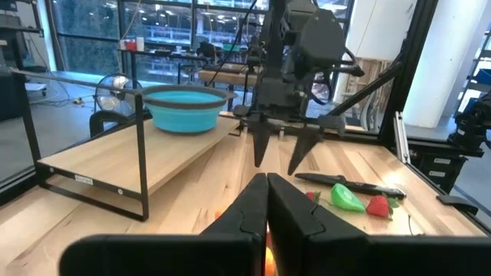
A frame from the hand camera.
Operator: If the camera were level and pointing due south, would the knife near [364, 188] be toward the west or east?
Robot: west
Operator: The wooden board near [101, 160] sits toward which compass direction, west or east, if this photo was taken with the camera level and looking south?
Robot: east
